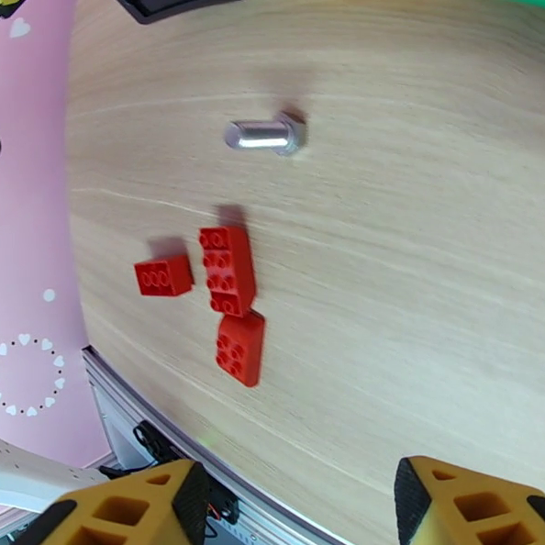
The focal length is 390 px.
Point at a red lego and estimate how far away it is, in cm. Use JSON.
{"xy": [239, 334], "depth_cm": 28.1}
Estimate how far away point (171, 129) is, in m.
0.290
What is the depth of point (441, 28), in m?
0.147
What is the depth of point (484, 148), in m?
0.158
